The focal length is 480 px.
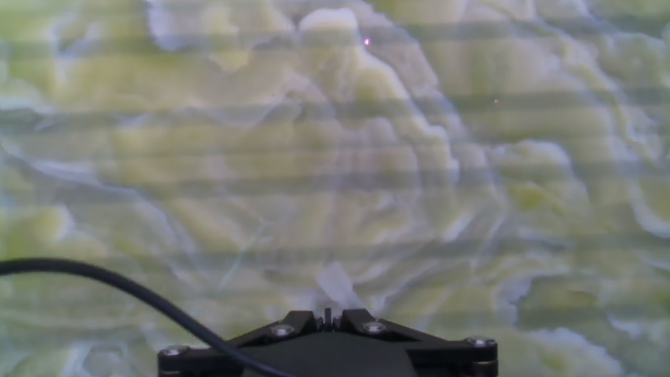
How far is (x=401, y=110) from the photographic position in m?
0.265

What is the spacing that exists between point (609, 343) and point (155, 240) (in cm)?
25.9

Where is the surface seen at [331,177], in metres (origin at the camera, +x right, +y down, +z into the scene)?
(-0.002, -0.006, 0.266)

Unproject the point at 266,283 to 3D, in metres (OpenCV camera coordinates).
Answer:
(-0.038, 0.053, 0.268)

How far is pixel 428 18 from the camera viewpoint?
0.263 meters

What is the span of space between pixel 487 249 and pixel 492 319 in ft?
0.129

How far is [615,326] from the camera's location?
0.269 meters

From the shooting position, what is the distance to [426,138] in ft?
0.870

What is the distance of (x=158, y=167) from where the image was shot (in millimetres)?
266

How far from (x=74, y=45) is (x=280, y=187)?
136 mm

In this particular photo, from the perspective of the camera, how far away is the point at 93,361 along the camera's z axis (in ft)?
0.884

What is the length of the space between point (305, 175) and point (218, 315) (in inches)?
3.62

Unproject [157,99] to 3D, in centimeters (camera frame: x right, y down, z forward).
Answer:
(-9.8, -4.9, 26.4)

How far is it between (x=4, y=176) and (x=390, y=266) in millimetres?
219

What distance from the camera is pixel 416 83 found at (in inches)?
10.40

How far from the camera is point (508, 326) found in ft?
0.882

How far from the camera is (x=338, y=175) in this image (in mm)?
266

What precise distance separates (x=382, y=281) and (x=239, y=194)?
93mm
